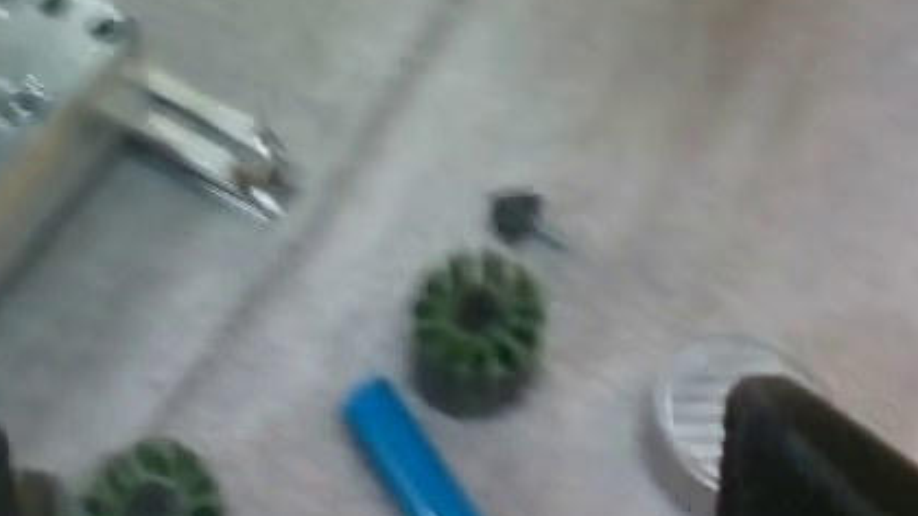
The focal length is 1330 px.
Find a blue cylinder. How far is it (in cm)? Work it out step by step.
Pixel: (422, 484)
Endpoints: (396, 499), (445, 466)
Apparent size = √((445 − 396)² + (499 − 466)²) = 59 px
Real size ≈ 1.6 cm
Distance = focal length × real size ÷ apparent size = 1330 × 1.6 ÷ 59 = 36.1 cm
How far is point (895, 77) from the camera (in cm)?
45.9
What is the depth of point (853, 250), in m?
0.42
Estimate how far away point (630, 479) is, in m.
0.38
